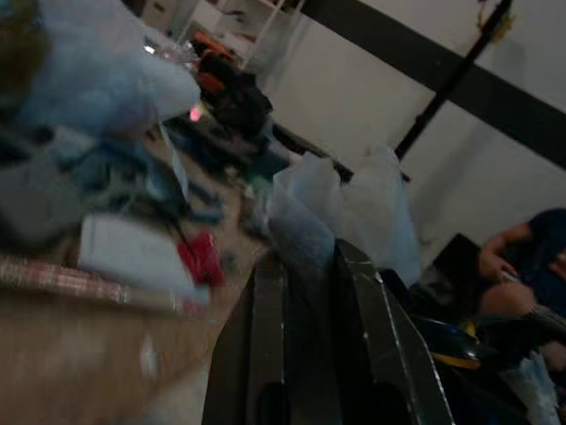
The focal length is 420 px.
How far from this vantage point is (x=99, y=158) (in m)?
0.345

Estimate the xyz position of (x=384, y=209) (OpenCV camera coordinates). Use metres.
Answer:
(0.032, -0.001, 0.129)

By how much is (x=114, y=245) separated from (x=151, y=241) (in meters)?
0.035

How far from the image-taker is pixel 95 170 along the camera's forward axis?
33.3 cm

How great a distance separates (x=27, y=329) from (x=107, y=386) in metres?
0.050

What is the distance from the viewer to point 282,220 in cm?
9.3

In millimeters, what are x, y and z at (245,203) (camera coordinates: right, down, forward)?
(-42, -11, 481)

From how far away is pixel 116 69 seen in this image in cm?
34.0

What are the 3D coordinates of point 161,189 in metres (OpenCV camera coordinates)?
(-0.109, -0.021, 0.375)

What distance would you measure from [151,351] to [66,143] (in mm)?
180

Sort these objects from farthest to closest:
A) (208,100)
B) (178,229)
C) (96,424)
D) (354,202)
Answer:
1. (208,100)
2. (178,229)
3. (96,424)
4. (354,202)

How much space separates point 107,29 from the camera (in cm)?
33.4

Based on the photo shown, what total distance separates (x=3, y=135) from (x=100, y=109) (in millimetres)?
85

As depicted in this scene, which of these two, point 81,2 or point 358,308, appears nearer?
point 358,308

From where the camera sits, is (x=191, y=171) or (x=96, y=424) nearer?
(x=96, y=424)

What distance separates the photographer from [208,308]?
0.312 m

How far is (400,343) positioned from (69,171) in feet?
1.006

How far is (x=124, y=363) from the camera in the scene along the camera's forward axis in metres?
0.233

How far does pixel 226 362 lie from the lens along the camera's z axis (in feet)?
0.231

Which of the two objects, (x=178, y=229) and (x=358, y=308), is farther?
(x=178, y=229)

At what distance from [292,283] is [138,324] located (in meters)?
0.200

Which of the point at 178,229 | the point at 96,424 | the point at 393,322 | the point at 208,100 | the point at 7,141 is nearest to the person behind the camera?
the point at 393,322

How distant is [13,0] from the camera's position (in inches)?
10.82
